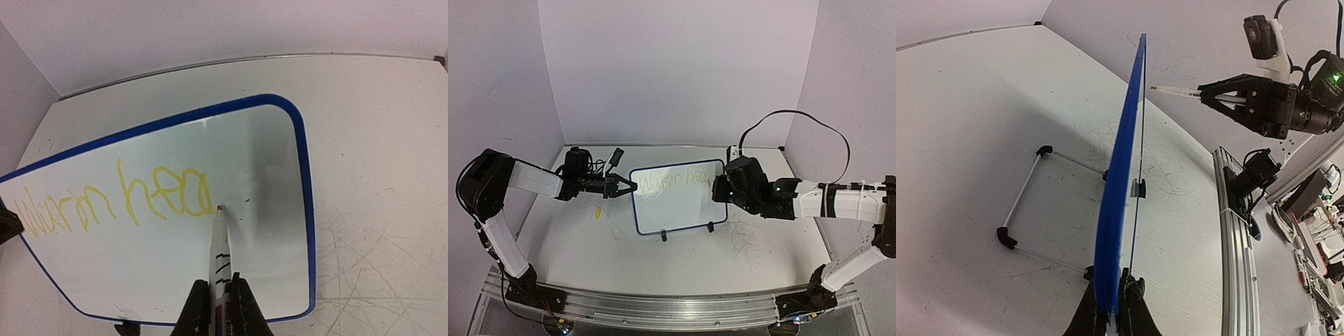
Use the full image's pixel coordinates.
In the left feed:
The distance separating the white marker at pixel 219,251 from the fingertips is 2 centimetres.
